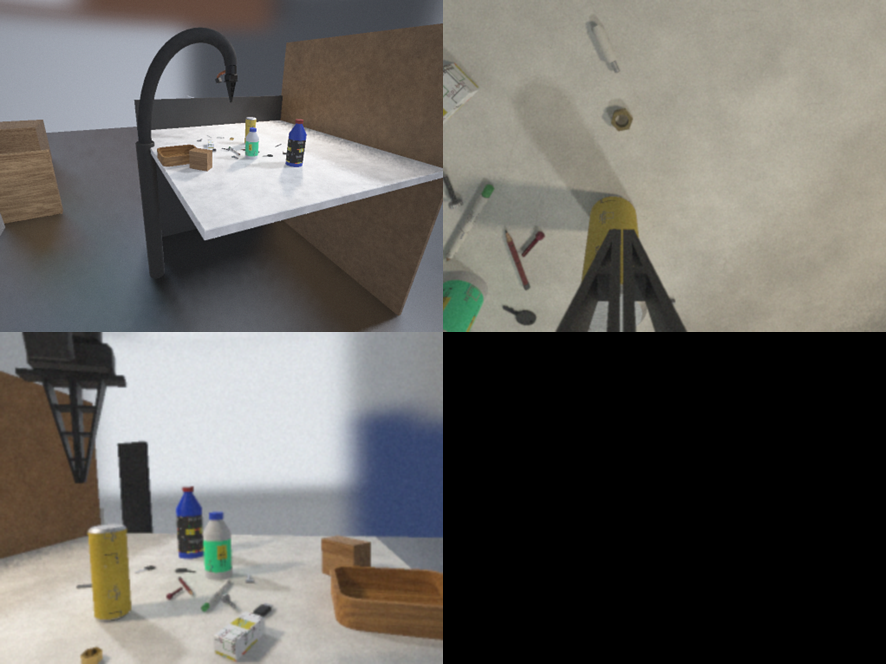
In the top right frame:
### How far forward must the end effector still travel before its fingertips draw even with the nut seen at [624, 125]? [meters]
Around 0.193 m.

### Moving forward 0.4 m along where it's aimed, does the hand stay short of the pencil seen at [517, 261]? Yes or no?
No.

### For this frame, decide whether the end effector is aligned with the nut seen at [624, 125] to within 0.03 m. Yes or no?
Yes.

### my fingertips and the bolt seen at [537, 238]: how far apart? [meters]
Around 0.259 m.

### If I want the fingers aimed exactly at the pencil seen at [517, 261], how do I shift them without going forward? [meters]
Left: 0.128 m / down: 0.182 m.

### What's the distance from the claw tips to the pen seen at [470, 221]? [meters]
Around 0.281 m.

